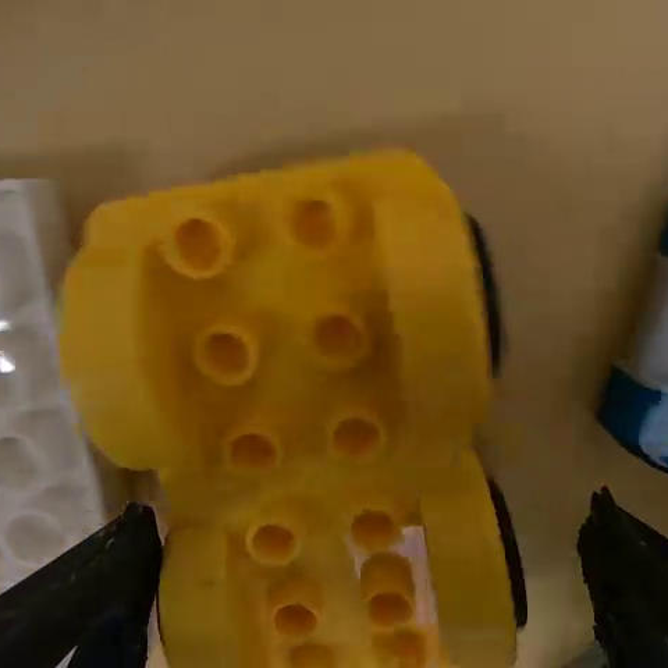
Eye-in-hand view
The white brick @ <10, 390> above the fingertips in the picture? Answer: yes
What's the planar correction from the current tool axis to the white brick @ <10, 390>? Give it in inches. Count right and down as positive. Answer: [-2.3, -1.0]
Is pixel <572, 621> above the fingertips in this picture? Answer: no
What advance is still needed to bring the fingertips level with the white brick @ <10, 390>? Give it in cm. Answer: 0.7
